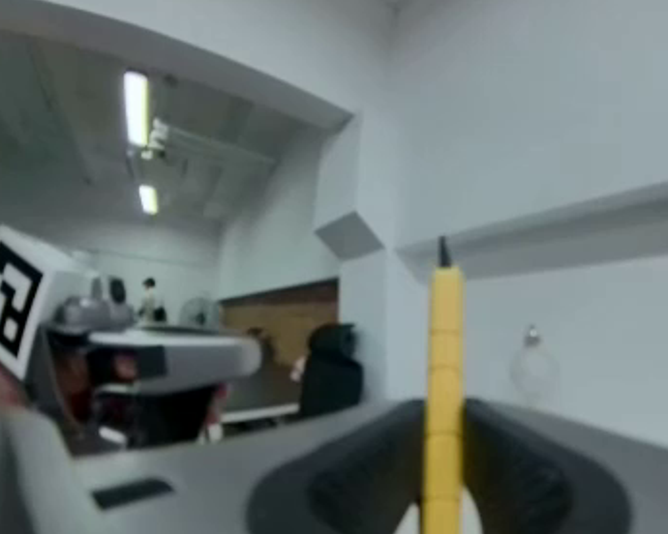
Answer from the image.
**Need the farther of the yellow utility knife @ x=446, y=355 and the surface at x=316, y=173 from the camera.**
The surface at x=316, y=173, I'd say.

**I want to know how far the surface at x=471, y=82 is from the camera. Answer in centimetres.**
I'd say 89 cm.

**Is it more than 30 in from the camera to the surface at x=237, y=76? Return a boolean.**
true

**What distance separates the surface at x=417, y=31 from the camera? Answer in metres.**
Looks like 1.26 m.

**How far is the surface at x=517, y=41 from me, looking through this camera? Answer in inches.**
The surface at x=517, y=41 sits about 28 in away.

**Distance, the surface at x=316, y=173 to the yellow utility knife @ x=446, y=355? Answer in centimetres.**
I'd say 218 cm.

